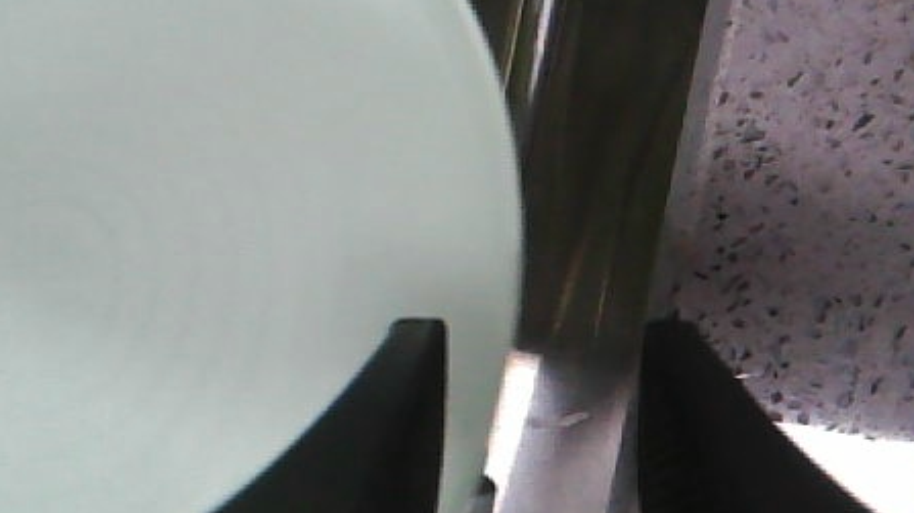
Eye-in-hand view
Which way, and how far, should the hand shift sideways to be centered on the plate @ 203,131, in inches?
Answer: left 2.3 in
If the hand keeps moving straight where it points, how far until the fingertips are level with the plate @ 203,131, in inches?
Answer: 2.5 in
